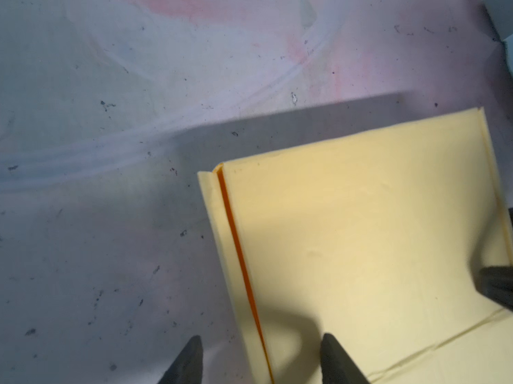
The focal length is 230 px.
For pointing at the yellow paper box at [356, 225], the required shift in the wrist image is up.
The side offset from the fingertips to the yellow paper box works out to 0.05 m to the right.
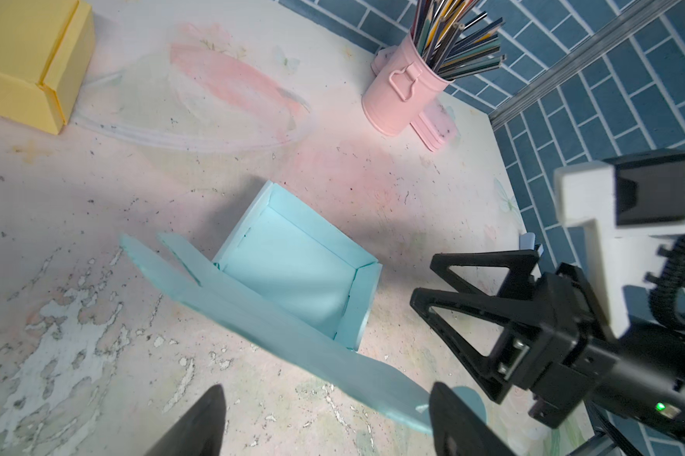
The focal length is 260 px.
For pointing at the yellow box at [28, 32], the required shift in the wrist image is up.
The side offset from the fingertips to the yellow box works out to 0.23 m to the left.
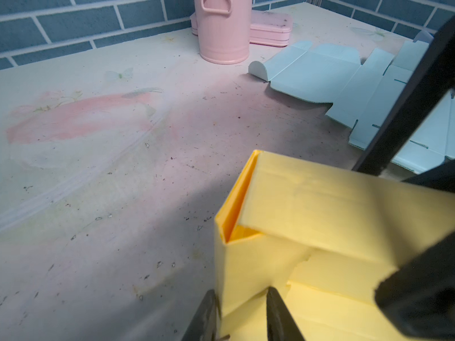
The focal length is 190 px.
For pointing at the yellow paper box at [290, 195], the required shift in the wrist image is up.
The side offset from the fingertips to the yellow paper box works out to 0.02 m to the right.
